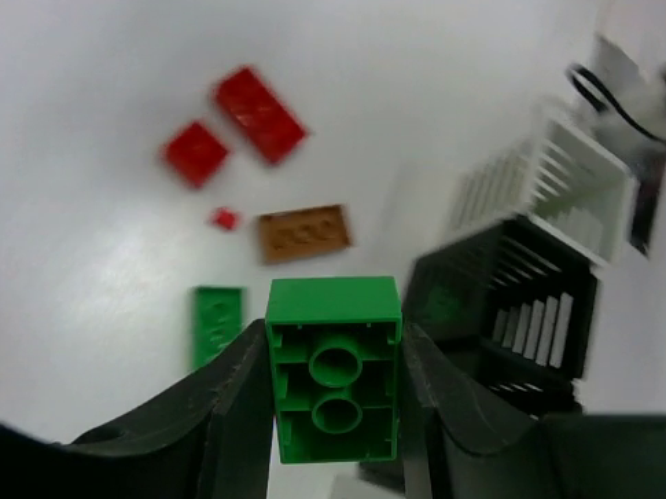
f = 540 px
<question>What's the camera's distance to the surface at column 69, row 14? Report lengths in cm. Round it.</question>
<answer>35 cm</answer>
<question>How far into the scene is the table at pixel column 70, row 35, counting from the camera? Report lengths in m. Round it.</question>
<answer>0.35 m</answer>
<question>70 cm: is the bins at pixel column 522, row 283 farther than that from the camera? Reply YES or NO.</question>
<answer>NO</answer>
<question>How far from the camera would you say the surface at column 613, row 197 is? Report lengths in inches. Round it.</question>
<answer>15 in</answer>
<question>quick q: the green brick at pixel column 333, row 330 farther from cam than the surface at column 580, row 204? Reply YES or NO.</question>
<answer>NO</answer>
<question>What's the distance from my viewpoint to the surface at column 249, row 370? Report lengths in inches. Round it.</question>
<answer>4 in</answer>
